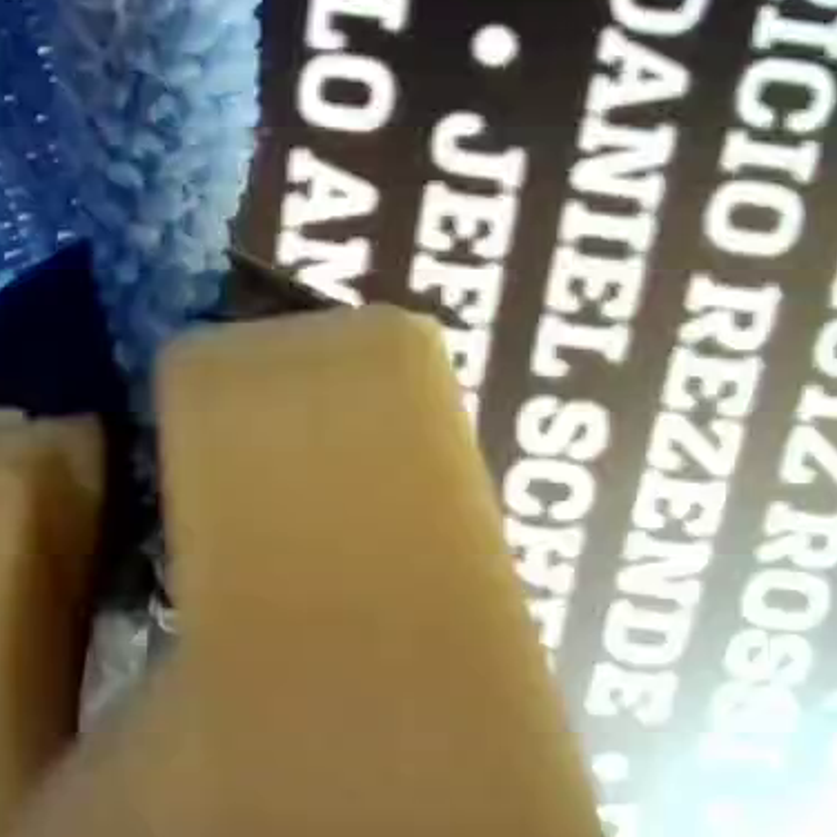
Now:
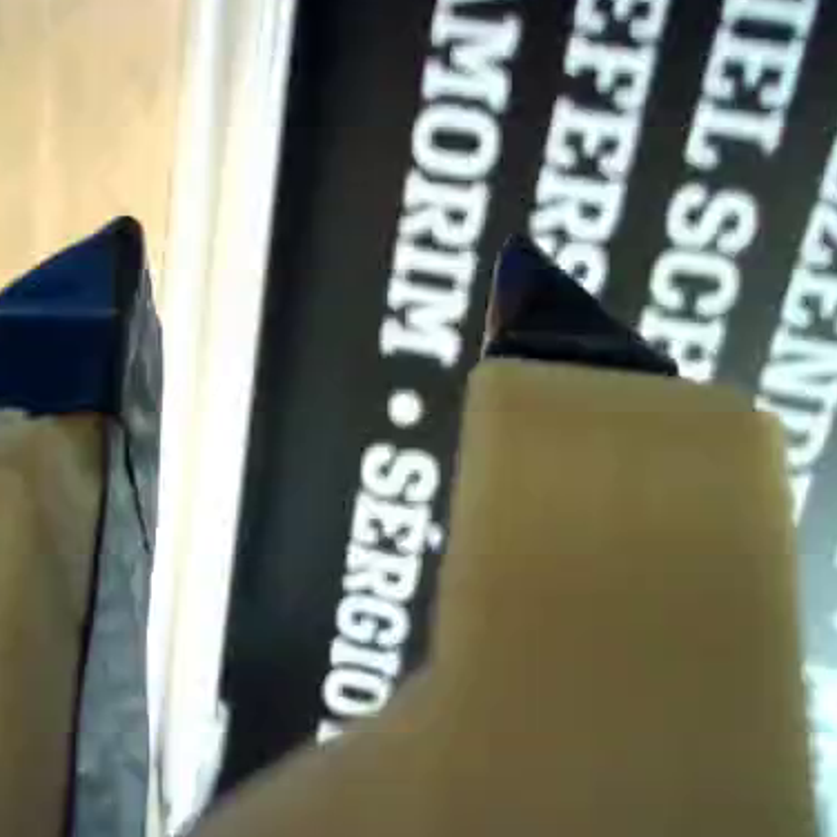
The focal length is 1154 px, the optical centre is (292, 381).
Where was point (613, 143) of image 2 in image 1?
[463, 359]
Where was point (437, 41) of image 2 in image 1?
[284, 263]
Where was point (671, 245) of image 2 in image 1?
[525, 456]
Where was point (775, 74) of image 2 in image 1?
[615, 292]
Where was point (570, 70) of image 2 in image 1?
[417, 290]
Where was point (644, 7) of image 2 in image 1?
[485, 230]
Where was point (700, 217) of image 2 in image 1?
[551, 427]
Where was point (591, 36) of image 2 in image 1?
[435, 258]
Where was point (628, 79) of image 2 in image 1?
[474, 298]
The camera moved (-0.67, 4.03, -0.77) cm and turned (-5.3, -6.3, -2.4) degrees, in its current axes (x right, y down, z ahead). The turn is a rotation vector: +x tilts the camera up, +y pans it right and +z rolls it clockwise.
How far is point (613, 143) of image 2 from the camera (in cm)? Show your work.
In image 1: (463, 359)
Lens distortion: small
With the camera's turn undone = (463, 359) rotated by (5.3, 6.3, 2.4) degrees = (600, 260)
Parallax in y = 260 - 143 = 117 px
Pixels from centre = 260 - 381 = -121 px
Depth = (focal length * move down - pixels from centre * move ahead) / parallax = (1154 * 4.03 - (-121) * (-0.77)) / 117 = (4650.62 - 93.17) / 117 = 4557.45 / 117 = 39.0 cm
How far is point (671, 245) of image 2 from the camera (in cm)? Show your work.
In image 1: (525, 456)
Lens distortion: small
With the camera's turn undone = (525, 456) rotated by (5.3, 6.3, 2.4) degrees = (659, 362)
Parallax in y = 362 - 245 = 117 px
Pixels from centre = 362 - 381 = -19 px
Depth = (focal length * move down - pixels from centre * move ahead) / parallax = (1154 * 4.03 - (-19) * (-0.77)) / 117 = (4650.62 - 14.63) / 117 = 4635.99 / 117 = 39.6 cm
